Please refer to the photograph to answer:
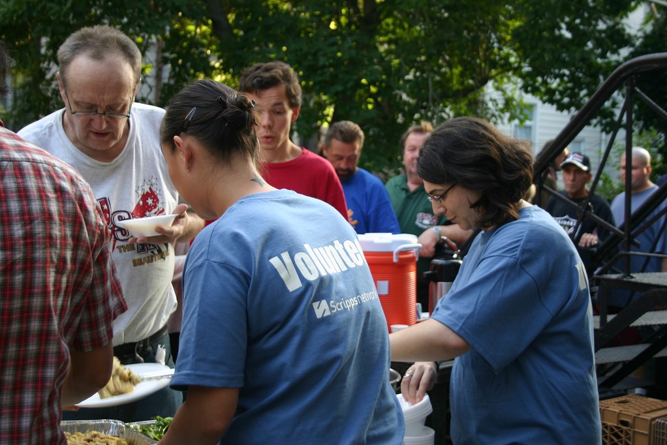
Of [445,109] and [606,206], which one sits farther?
[445,109]

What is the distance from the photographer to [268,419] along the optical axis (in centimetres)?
157

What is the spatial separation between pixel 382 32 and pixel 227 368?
9784 mm

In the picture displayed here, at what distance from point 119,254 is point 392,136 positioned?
797cm

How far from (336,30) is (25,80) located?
4.45 metres

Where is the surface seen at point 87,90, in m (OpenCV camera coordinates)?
(-0.95, -0.51, 2.60)

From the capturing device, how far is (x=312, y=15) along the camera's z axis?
393 inches

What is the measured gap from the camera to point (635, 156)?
6718 mm

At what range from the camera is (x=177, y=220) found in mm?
2812

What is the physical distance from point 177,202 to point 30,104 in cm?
739

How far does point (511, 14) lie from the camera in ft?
35.6

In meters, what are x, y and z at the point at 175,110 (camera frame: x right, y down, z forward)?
(-0.41, -0.29, 1.74)

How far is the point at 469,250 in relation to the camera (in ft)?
8.30

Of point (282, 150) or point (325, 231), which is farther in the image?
point (282, 150)

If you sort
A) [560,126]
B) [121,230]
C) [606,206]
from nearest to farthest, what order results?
[121,230] < [606,206] < [560,126]

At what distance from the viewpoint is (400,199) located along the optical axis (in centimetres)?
573

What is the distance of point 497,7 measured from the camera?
10491mm

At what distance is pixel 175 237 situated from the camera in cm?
279

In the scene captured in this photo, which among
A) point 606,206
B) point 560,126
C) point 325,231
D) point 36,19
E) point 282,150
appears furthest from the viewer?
point 560,126

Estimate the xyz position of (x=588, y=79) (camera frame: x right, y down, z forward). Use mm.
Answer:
(3871, -2166, 10249)

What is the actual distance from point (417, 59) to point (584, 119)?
6.23m

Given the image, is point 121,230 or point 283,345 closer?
point 283,345

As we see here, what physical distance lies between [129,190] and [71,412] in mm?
930
